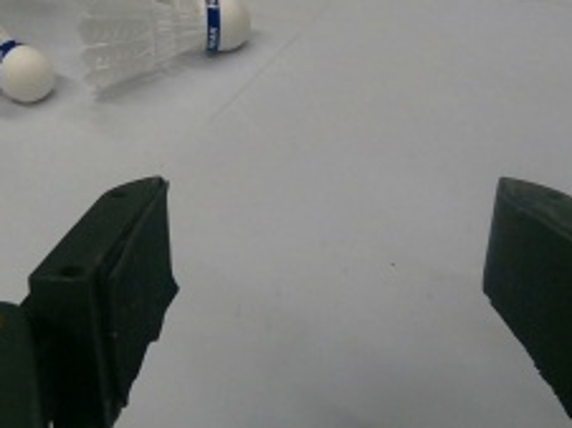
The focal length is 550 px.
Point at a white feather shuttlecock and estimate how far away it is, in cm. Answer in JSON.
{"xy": [150, 21], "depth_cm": 24.1}
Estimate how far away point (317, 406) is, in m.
0.138
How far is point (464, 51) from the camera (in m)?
0.241
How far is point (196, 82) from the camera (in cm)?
25.4
